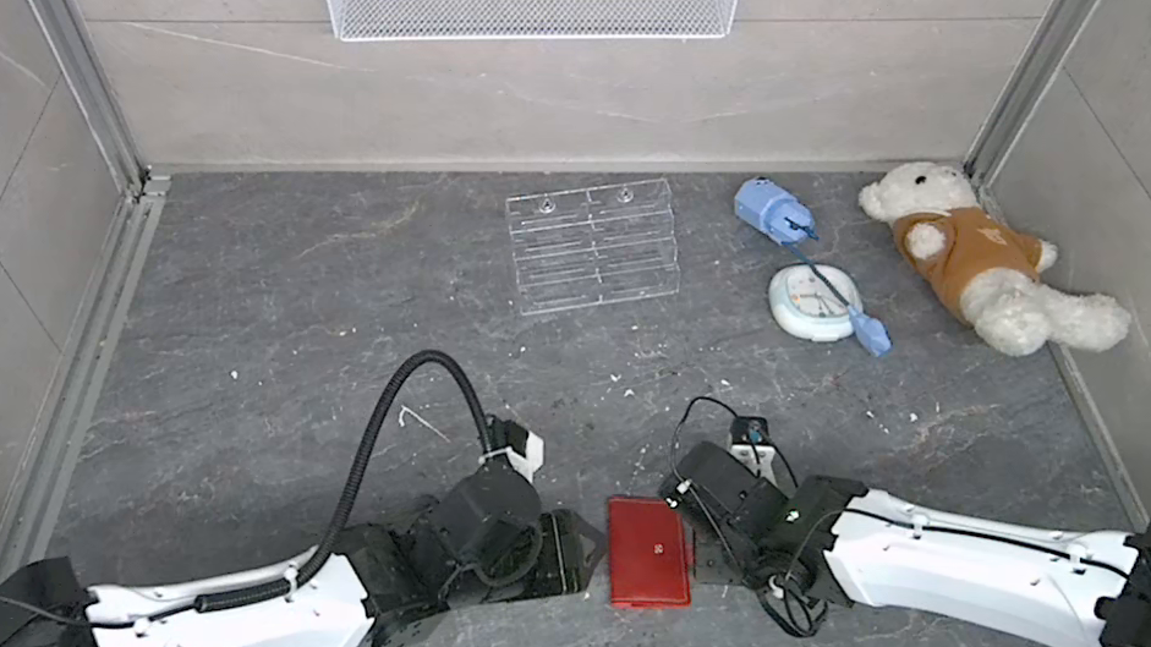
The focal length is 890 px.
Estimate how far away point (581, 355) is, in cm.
104.5
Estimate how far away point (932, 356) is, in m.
1.05
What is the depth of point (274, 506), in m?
0.92
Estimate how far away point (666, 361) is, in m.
1.04
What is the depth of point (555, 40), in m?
1.11
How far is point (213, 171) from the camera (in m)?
1.25
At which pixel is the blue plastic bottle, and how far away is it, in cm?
(763, 202), 111.6 cm
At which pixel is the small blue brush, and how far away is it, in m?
(877, 338), 1.009 m
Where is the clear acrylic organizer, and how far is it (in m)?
(585, 246), 1.089 m
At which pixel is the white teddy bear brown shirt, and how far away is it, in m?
(996, 275), 1.009 m
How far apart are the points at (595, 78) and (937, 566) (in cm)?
76.2
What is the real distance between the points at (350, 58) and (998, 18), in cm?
80.3
